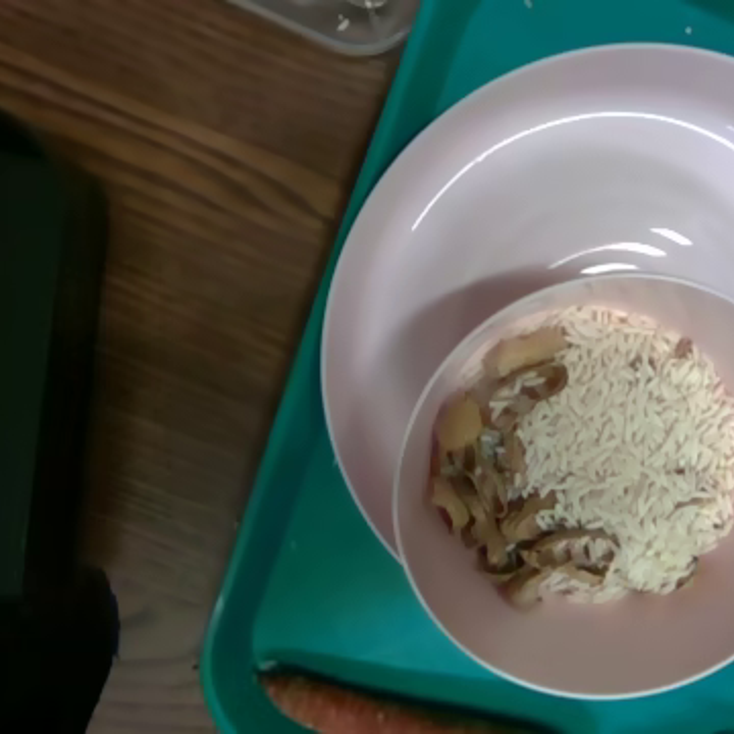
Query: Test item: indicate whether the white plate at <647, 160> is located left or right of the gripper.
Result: right
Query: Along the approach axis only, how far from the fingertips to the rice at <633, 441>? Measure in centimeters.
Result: around 10.0 centimeters
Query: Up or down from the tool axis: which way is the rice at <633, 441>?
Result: down
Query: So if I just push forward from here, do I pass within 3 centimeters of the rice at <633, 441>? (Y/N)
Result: N
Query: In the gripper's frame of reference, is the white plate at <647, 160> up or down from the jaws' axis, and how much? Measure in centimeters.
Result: 4.0 centimeters up
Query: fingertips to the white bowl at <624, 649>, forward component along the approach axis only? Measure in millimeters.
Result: around 71 millimeters
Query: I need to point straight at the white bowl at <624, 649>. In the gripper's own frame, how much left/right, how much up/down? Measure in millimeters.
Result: 58 millimeters right / 92 millimeters down
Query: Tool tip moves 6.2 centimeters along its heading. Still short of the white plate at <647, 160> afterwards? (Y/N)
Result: Y
